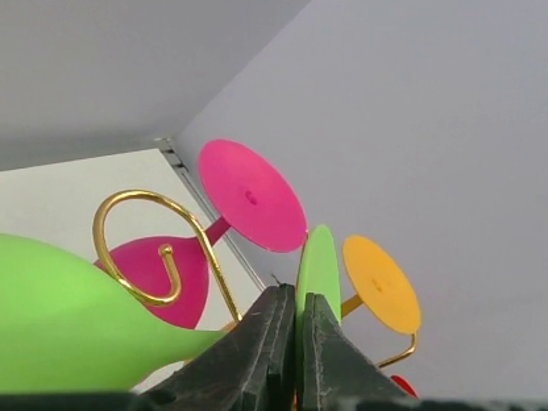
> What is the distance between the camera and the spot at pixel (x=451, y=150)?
28.4 inches from the camera.
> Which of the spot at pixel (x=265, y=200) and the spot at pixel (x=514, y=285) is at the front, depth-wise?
The spot at pixel (x=265, y=200), it seems.
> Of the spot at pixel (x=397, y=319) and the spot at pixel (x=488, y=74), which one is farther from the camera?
It would be the spot at pixel (x=488, y=74).
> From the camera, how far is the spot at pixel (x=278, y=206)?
The depth is 12.0 inches.
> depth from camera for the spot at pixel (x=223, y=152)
It's about 11.8 inches away.
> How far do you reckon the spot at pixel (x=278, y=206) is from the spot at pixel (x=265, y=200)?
They're about 0.4 inches apart.
